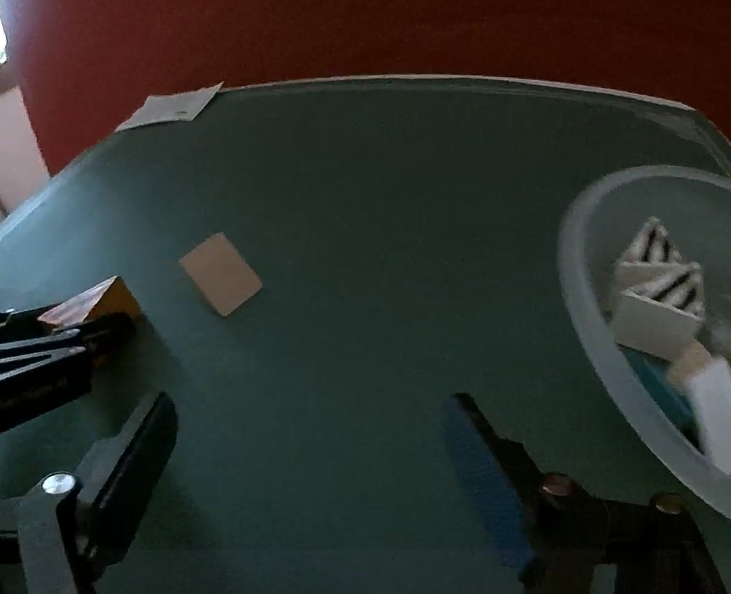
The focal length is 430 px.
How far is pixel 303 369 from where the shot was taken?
183mm

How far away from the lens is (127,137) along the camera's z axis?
456 mm

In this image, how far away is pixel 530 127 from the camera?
0.33 m

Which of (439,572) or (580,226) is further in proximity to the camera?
(580,226)

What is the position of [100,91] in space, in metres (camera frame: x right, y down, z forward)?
(-0.457, -0.368, 0.583)

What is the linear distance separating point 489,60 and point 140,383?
0.50m

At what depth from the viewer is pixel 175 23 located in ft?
1.60

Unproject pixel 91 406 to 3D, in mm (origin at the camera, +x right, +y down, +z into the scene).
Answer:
(-132, 55, 172)

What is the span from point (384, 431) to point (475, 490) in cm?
6.8

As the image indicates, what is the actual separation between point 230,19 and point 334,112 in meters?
0.27

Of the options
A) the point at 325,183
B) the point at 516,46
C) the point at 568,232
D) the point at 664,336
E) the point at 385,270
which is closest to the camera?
the point at 664,336

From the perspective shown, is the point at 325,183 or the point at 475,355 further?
the point at 325,183

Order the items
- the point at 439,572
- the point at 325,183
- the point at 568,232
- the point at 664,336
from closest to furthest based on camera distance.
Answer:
the point at 439,572, the point at 664,336, the point at 568,232, the point at 325,183

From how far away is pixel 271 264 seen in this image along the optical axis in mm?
238

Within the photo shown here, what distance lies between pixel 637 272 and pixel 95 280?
0.31 meters

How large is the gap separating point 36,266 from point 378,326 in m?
0.28

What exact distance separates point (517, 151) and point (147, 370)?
0.960ft

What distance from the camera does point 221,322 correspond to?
0.21 metres

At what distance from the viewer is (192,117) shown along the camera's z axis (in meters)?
0.45

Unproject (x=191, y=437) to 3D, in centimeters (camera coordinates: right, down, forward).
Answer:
(-7.0, 5.9, 15.9)

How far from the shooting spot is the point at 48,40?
52.8cm

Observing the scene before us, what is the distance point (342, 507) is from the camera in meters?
0.14

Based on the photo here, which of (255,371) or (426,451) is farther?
(255,371)
